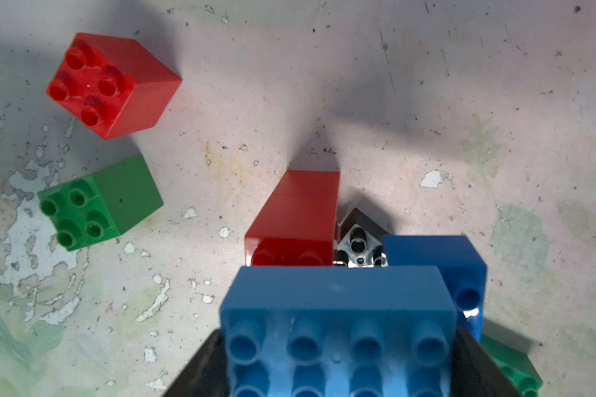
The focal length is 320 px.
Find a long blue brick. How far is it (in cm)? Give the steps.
Location: (334, 335)
Edge pixels: (226, 341), (453, 341)
Span in the image = 453 - 226 = 227 px
True span ≈ 5.3 cm
Distance from the camera = focal length × true span / span in the image = 320 × 5.3 / 227 = 7.5 cm
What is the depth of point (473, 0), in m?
0.17
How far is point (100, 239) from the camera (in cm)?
16.5
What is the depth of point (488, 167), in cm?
18.4
